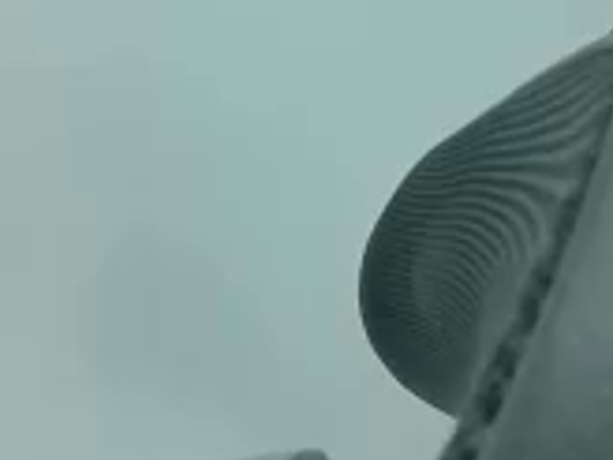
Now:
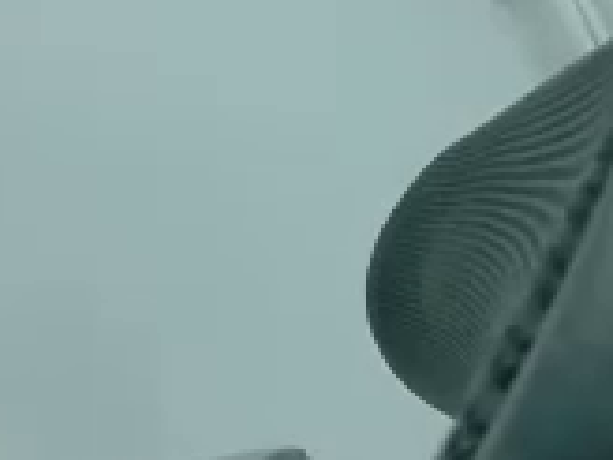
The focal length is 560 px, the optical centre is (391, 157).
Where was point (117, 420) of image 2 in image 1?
[198, 386]
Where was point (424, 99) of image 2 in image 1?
[506, 26]
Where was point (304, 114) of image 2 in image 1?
[376, 53]
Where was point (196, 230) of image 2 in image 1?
[268, 186]
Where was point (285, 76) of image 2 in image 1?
[353, 15]
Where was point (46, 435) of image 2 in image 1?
[127, 406]
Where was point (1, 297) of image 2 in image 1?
[73, 272]
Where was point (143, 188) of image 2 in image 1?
[210, 148]
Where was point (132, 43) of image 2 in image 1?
out of view
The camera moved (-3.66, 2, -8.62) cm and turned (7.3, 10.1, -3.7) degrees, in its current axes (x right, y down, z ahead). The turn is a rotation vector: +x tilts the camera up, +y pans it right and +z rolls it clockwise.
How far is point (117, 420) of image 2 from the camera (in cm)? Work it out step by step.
Match in image 1: (198, 386)
Lens distortion: too large to triangulate
Depth ~ 81.9 cm
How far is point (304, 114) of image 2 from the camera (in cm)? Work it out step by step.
Match in image 1: (376, 53)
Lens distortion: small
With the camera's turn undone = (376, 53) rotated by (-7.3, -10.1, 3.7) degrees = (281, 120)
Disparity in x = 281 - 304 = -23 px
Pixels from centre = 281 - 391 = -110 px
Depth = (focal length * move right - pixels from centre * move ahead) / disparity = (560 * (-3.66) - (-110) * (-8.62)) / (-23) = (-2049.6 - 948.2) / (-23) = -2997.8 / (-23) = 130.3 cm
